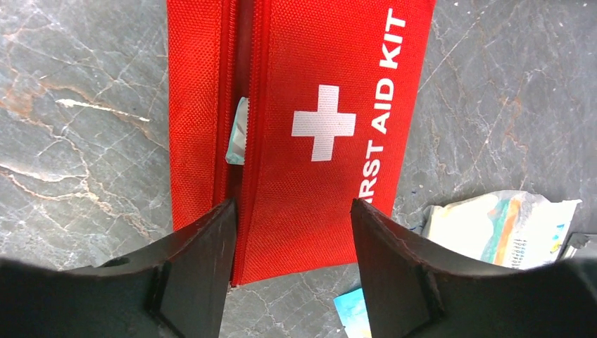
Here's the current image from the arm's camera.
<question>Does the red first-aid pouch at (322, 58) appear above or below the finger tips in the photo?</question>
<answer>In the photo, the red first-aid pouch at (322, 58) is above the finger tips.</answer>
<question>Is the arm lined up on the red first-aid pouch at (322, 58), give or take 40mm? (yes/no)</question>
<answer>No.</answer>
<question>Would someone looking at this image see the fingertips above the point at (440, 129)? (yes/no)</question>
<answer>No.</answer>
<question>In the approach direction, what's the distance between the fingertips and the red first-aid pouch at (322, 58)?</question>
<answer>I'd say 38mm.</answer>
